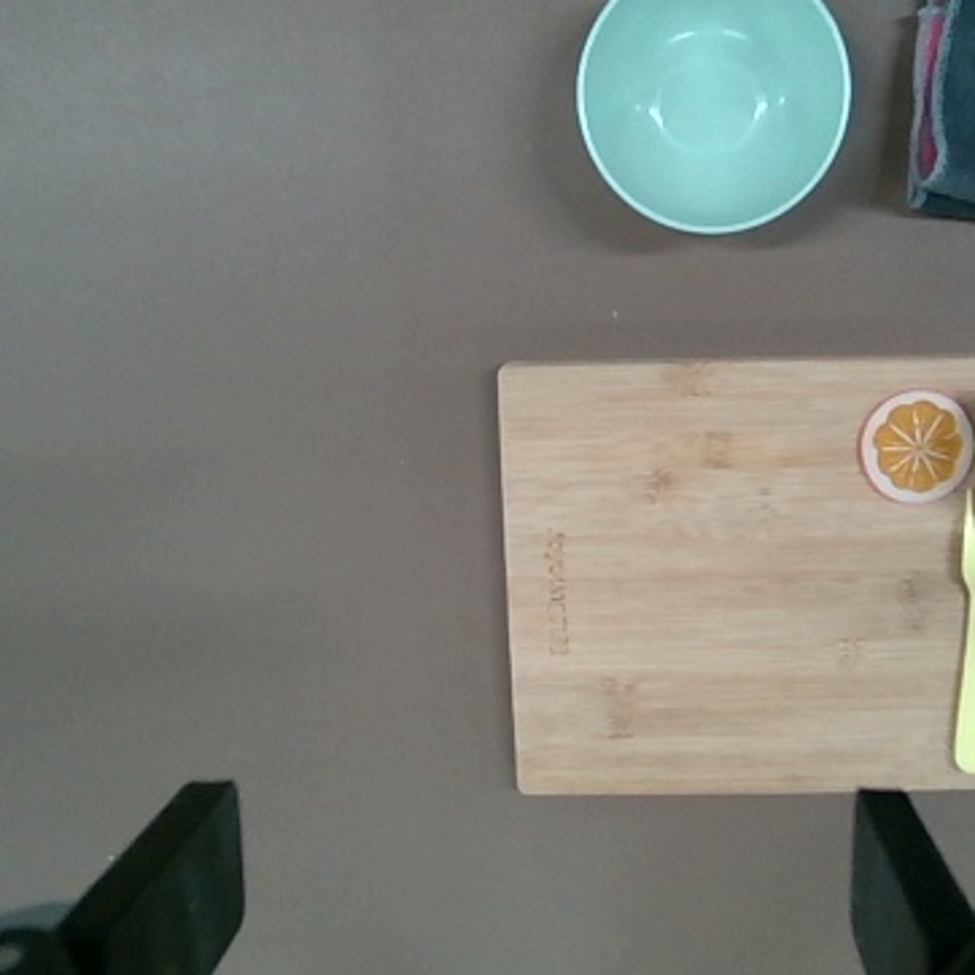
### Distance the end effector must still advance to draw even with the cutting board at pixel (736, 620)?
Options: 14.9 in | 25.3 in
14.9 in

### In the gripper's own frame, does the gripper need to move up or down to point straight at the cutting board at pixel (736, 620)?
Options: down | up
down

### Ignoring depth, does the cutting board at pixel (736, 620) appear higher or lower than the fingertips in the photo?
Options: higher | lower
higher

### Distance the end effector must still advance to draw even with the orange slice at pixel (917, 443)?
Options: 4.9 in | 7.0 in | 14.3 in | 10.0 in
14.3 in

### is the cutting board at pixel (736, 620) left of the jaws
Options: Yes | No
No

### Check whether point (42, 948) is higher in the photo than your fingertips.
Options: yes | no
no

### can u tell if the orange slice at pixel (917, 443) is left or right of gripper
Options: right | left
right

